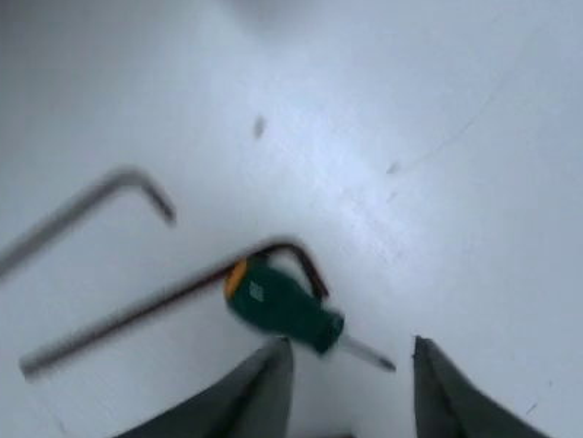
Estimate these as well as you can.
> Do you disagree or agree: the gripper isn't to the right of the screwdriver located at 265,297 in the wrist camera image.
disagree
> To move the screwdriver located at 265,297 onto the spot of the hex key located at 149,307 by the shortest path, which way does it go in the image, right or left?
left
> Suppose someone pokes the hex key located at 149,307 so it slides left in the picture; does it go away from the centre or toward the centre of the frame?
away from the centre
